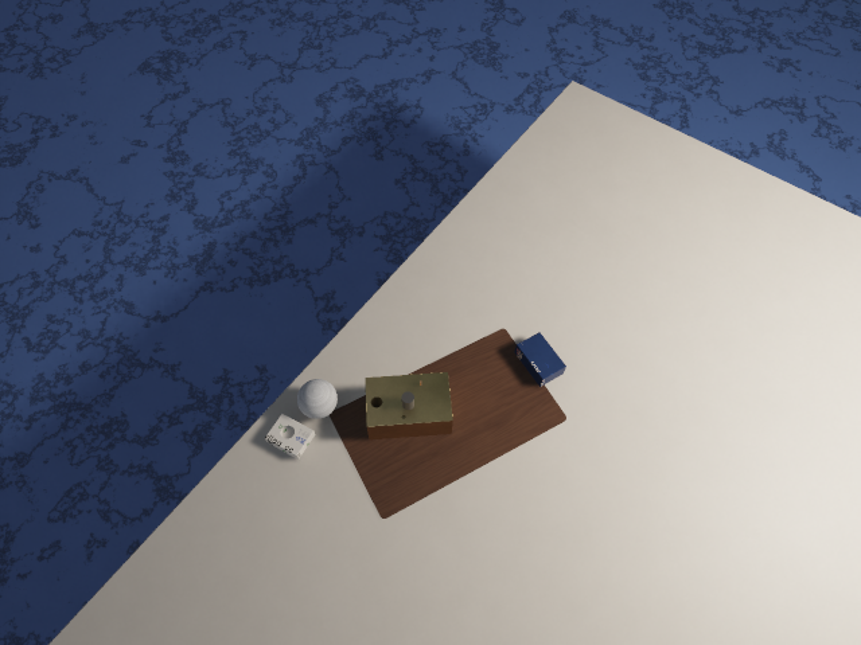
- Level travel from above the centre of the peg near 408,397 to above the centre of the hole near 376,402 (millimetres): 52 mm
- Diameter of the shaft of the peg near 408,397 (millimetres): 20 mm
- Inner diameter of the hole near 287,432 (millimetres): 23 mm
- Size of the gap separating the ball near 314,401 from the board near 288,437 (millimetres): 15 mm
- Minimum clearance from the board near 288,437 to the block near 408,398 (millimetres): 90 mm
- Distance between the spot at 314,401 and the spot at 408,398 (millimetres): 156 mm
